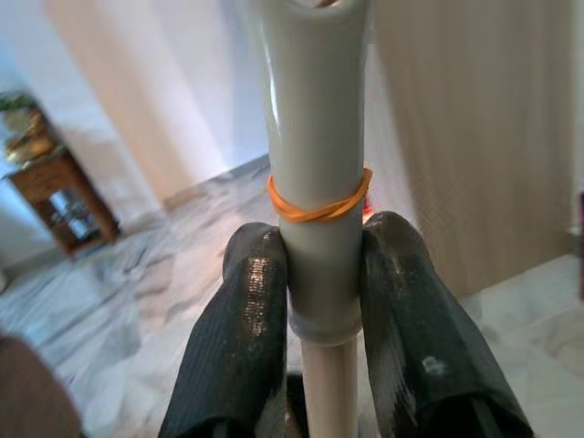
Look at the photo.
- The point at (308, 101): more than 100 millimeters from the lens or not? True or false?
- False
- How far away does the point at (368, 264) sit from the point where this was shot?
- 82 millimeters
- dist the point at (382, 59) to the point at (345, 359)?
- 814 millimeters
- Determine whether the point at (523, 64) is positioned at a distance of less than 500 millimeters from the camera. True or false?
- False
